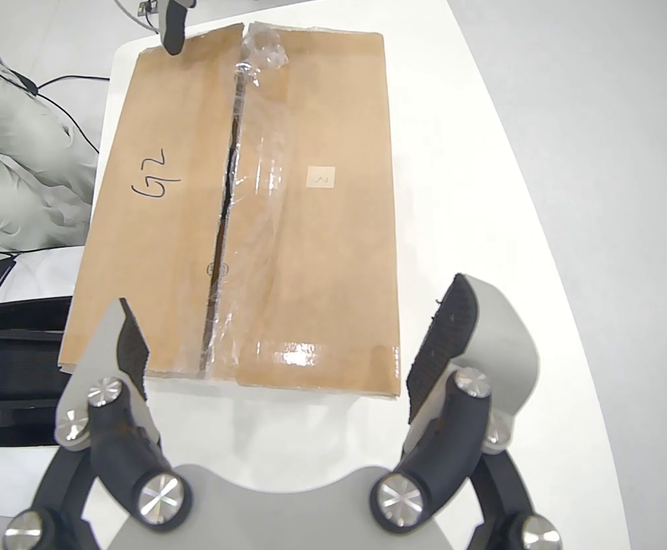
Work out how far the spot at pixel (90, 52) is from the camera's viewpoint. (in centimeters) 125.4
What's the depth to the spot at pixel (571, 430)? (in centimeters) 33.1
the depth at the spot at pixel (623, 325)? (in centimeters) 98.7
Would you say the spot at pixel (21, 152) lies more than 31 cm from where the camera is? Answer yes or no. Yes.
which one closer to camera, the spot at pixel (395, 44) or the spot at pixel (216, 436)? spot at pixel (216, 436)
